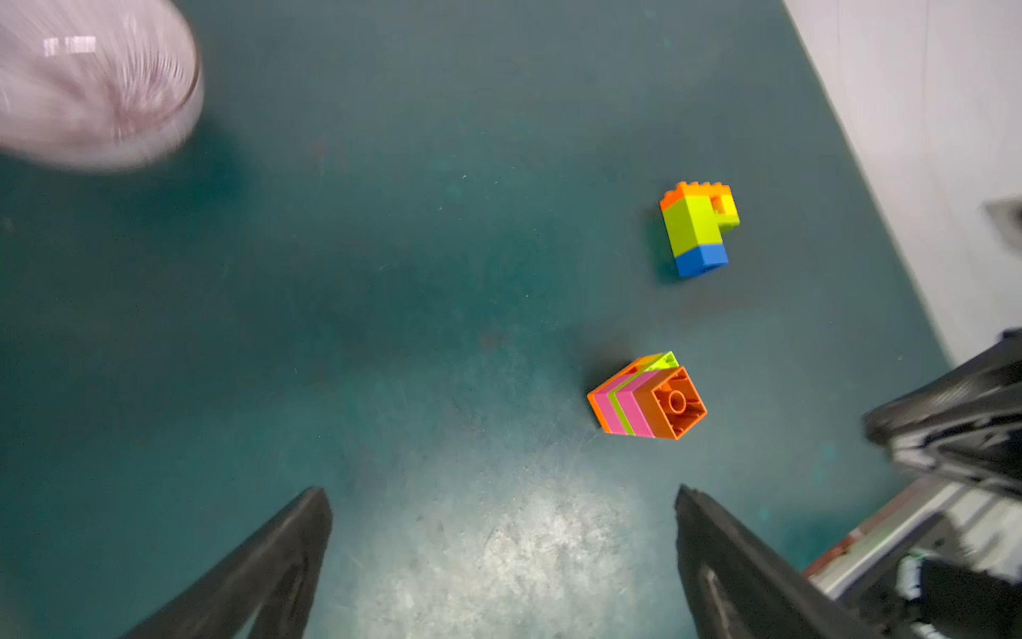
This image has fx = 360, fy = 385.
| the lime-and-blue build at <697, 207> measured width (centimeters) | 7.2 |
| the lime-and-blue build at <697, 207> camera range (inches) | 13.2 |
